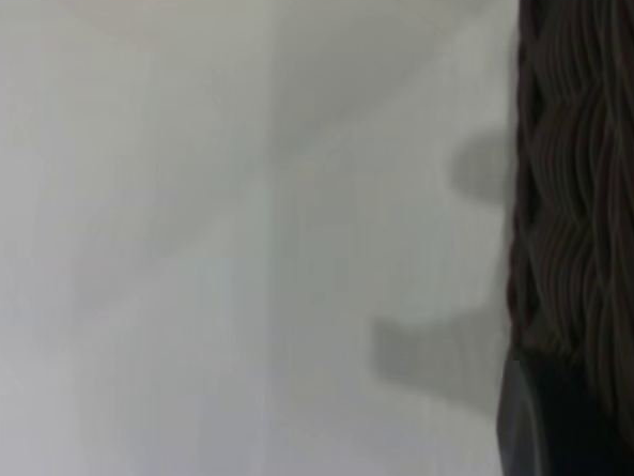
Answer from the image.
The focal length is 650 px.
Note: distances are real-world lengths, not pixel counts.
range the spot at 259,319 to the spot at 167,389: 2.2 inches
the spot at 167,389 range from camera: 12.2 inches
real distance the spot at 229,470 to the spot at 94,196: 5.7 inches
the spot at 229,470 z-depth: 11.9 inches
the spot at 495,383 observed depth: 10.6 inches
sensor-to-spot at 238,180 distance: 11.5 inches
